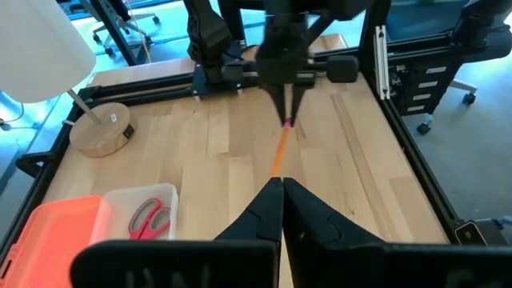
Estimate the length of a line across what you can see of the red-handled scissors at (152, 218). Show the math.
Physical span ~ 6.7 cm
Endpoints: (132, 218), (169, 218)
Apparent span = 169 - 132 = 37 px
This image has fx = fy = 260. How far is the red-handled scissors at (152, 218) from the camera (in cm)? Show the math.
Distance from the camera = focal length * physical span / apparent span = 260 * 6.7 / 37 = 47.1 cm
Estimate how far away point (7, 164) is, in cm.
183.0
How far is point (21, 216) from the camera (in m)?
0.479
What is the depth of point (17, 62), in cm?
39.7
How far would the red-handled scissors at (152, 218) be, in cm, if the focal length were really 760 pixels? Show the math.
Distance from the camera = focal length * physical span / apparent span = 760 * 6.7 / 37 = 137.6 cm
